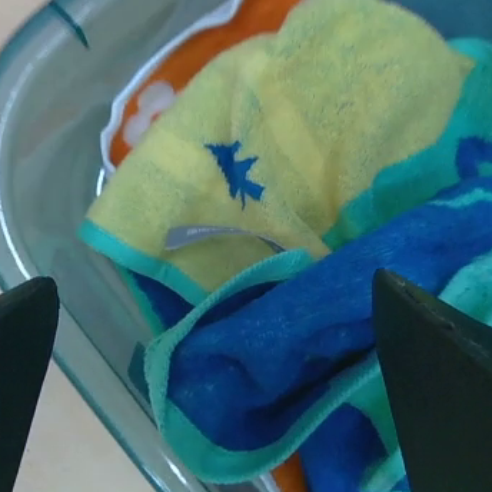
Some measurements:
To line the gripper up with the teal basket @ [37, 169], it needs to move 6.9 cm left.
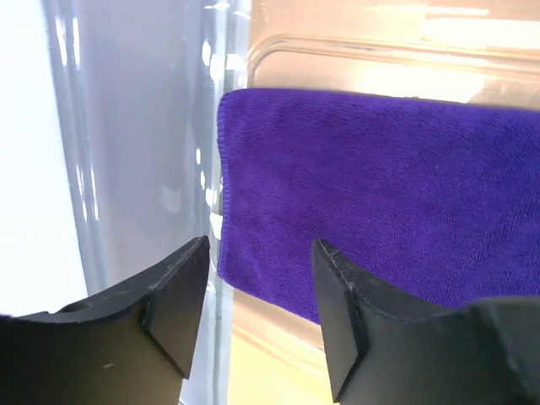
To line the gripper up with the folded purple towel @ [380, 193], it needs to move 6.4 cm right.
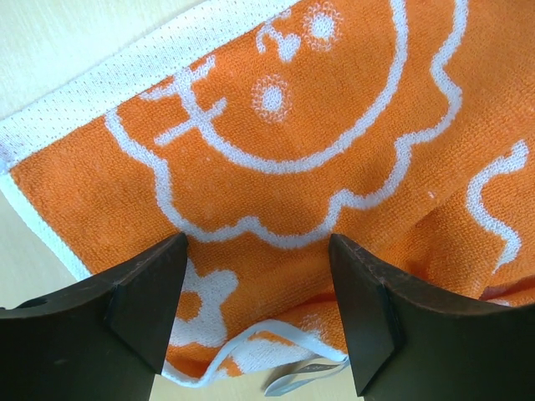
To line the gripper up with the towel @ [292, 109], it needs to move 1.6 cm right.
